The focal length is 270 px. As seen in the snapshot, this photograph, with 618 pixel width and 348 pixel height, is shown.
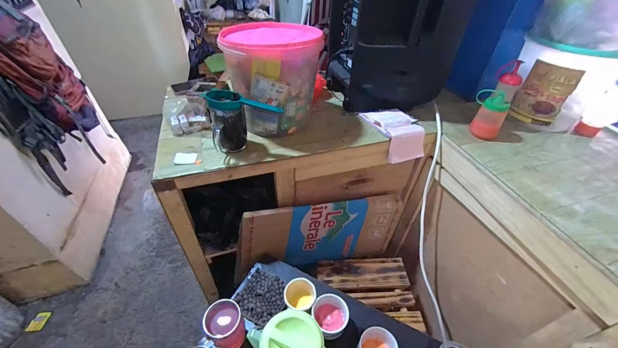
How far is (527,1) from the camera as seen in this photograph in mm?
750

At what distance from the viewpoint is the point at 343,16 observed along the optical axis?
800 millimetres

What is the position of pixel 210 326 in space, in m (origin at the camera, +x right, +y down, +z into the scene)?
(-0.202, 0.312, 0.545)

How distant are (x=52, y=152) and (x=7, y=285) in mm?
702

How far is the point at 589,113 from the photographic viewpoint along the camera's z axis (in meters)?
0.79

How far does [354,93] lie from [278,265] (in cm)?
56.7

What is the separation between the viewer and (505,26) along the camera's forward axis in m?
0.79

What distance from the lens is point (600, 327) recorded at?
498 mm

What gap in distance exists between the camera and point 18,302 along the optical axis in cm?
136.8

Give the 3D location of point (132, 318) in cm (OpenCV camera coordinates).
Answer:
(-89.2, 73.2, 134.3)

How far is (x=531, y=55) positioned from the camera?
810 mm

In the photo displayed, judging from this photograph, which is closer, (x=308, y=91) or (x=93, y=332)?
(x=308, y=91)

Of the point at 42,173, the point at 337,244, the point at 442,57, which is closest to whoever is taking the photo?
the point at 442,57

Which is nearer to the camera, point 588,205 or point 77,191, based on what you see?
point 588,205

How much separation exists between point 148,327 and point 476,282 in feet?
4.81

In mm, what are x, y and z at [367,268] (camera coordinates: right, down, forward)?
(196, 315, 887)

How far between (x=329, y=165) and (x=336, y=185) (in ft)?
0.31

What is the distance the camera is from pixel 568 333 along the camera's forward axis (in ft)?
1.85

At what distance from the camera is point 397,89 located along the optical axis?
81.5 centimetres

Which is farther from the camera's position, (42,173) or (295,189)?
(42,173)

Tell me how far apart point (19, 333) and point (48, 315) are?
0.11m

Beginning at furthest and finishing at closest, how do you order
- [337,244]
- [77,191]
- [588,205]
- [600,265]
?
[77,191] > [337,244] > [588,205] > [600,265]

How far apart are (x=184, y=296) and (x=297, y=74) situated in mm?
1341
